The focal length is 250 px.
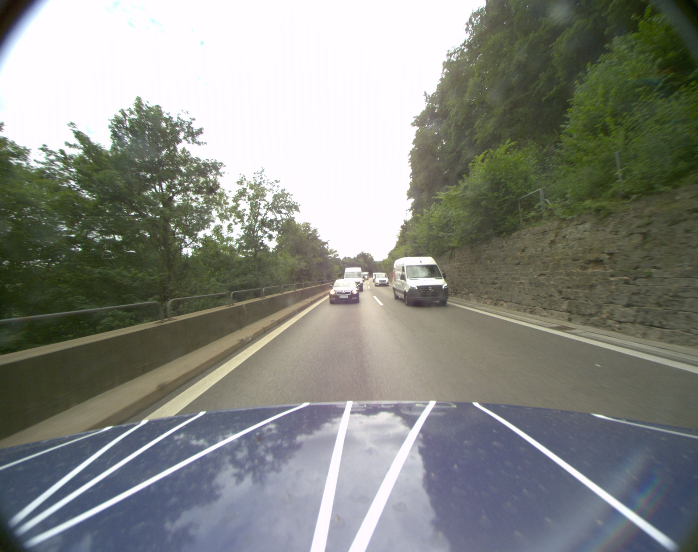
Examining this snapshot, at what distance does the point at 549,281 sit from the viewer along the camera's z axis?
7.91 metres

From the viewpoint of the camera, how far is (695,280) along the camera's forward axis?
4.51 meters

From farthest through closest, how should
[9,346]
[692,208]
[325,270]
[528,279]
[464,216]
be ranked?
[325,270] → [464,216] → [528,279] → [9,346] → [692,208]

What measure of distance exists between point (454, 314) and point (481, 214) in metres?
5.96

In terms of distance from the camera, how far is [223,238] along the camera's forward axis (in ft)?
117

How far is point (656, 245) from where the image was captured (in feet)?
17.2

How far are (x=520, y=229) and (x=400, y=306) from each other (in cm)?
624

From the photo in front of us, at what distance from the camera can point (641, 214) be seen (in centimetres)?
568

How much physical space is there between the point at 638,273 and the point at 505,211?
19.8ft

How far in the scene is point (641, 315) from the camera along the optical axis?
5.21 m

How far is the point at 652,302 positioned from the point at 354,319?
766cm

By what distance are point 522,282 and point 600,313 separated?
318 cm

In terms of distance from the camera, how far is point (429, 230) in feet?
63.3

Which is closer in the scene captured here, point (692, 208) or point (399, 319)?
point (692, 208)

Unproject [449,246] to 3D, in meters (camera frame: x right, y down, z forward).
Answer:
(6.76, -2.18, 16.75)

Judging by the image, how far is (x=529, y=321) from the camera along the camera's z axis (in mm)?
8083

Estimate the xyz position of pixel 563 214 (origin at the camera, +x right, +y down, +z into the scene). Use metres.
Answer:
(6.96, -2.09, 8.00)

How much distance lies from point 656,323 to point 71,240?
714 inches

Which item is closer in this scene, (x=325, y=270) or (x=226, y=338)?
(x=226, y=338)

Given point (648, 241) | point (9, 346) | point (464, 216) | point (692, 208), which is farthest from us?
point (464, 216)

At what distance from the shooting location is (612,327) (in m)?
5.71

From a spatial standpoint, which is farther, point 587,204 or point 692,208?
point 587,204

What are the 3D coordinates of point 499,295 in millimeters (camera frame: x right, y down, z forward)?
(6312, 708, 10408)
